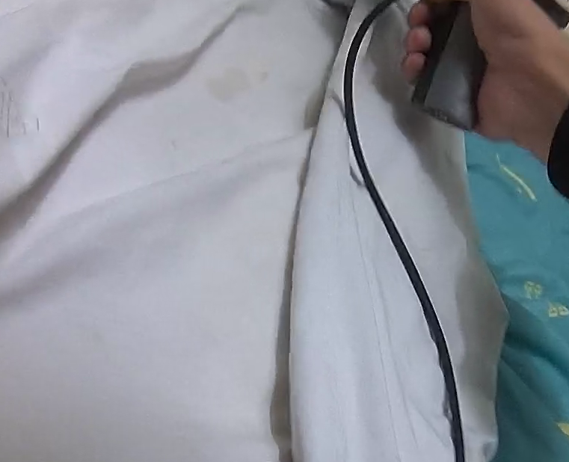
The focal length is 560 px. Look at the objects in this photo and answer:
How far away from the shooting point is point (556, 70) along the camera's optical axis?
249mm

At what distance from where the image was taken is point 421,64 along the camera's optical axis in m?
0.305

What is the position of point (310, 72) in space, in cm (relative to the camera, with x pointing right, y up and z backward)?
(1.4, 9.7, -32.8)

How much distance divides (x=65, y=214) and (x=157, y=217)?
3.4 centimetres

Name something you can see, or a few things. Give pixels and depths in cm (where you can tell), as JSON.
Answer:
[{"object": "cable", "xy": [389, 223]}, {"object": "teal bedsheet", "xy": [553, 350], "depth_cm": 34.3}, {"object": "white T-shirt", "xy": [82, 216]}]

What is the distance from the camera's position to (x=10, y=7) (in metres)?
0.218

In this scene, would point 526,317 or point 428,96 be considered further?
point 526,317

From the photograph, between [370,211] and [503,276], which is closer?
[370,211]

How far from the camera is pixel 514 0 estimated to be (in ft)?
0.873

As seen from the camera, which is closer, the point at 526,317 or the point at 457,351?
the point at 457,351

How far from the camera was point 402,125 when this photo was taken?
0.328 meters

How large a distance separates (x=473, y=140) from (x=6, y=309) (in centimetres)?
43.8

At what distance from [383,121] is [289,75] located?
0.060 metres

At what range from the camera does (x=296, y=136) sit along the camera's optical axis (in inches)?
10.81

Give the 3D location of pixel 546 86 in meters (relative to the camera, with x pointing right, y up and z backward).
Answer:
(0.127, 0.078, -0.253)

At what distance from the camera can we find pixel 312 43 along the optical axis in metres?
0.351

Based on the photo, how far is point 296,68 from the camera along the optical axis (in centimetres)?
32.3

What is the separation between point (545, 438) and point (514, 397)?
1.36 inches
